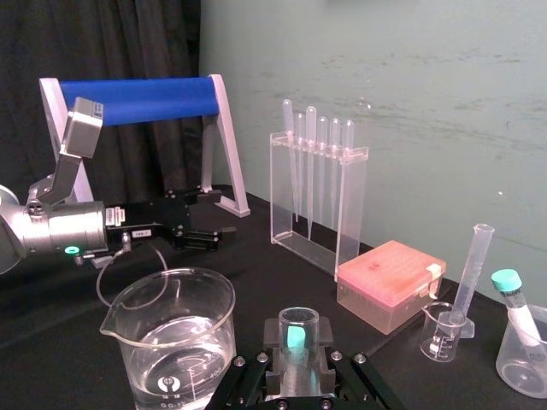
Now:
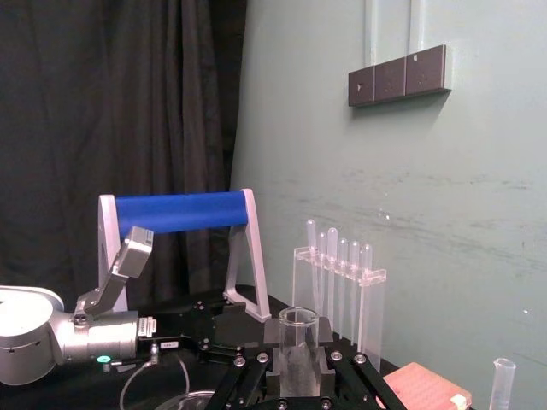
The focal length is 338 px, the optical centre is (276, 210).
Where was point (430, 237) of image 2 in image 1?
[412, 125]
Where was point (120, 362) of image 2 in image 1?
[93, 255]
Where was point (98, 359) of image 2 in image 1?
[66, 250]
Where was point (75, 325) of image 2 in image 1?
[31, 216]
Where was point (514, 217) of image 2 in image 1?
[503, 95]
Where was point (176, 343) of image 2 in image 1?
[149, 231]
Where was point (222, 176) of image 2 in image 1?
[188, 68]
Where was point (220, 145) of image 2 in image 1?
[183, 29]
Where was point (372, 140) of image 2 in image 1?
[354, 17]
